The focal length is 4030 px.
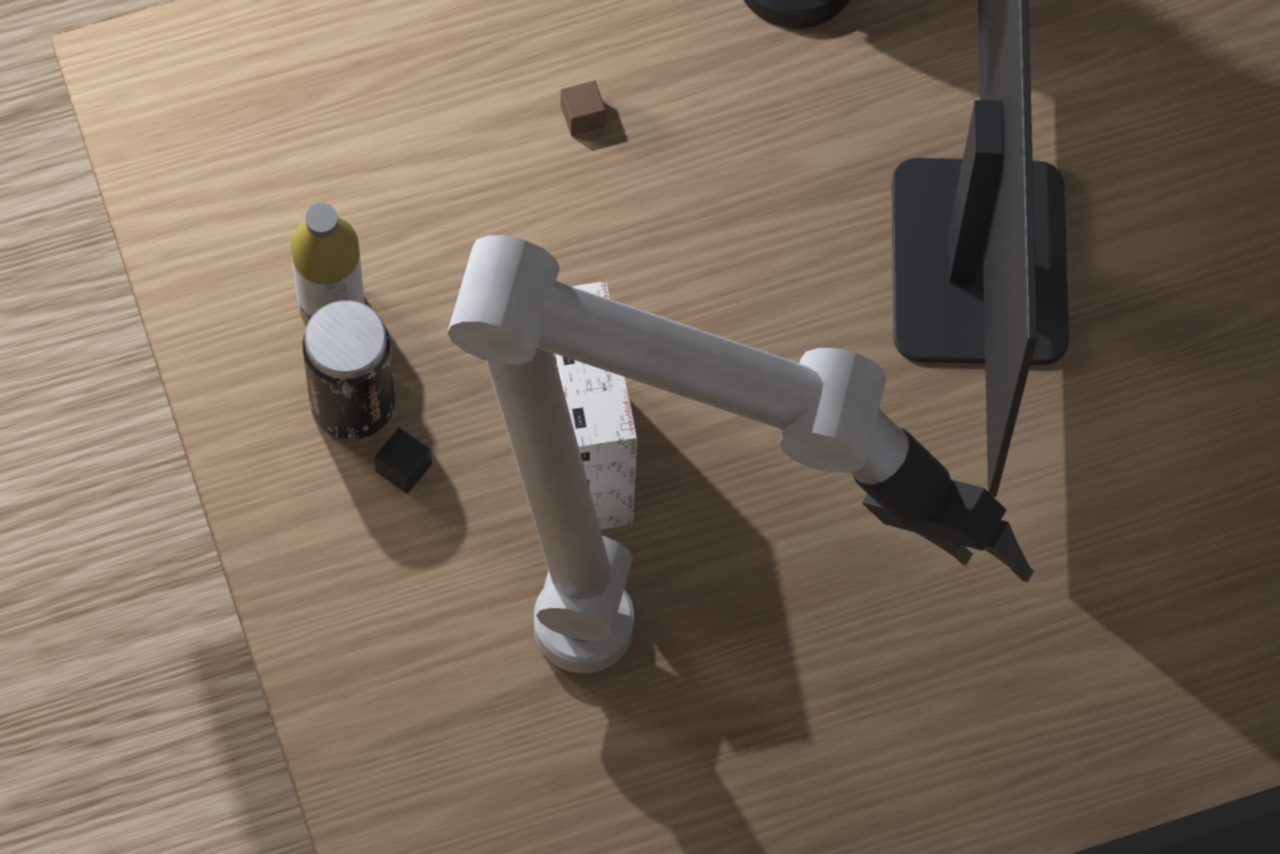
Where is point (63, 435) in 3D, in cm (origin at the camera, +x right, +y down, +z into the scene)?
(-69.7, 1.0, 487.8)

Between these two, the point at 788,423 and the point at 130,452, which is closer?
the point at 788,423

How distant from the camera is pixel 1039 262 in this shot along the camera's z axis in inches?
155.03

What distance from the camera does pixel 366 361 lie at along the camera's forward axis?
146.67 inches

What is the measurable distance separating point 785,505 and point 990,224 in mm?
330

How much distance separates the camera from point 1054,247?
12.942 feet

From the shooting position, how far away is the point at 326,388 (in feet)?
12.32

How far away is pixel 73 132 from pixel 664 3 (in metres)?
1.23

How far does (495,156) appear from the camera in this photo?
3.98m

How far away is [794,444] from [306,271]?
0.71 meters

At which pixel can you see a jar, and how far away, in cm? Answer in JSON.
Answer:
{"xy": [349, 369], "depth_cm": 372.2}

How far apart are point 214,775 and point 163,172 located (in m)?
0.99

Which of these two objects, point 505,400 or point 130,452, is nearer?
point 505,400

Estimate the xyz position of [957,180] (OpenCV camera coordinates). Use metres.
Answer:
(0.313, -0.243, 3.973)

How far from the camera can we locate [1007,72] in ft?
12.05

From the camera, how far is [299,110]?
4001 mm

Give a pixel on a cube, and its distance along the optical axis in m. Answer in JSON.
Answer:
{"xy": [403, 460], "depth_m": 3.808}

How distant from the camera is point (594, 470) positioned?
369.2 centimetres

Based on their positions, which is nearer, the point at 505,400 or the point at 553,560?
the point at 505,400
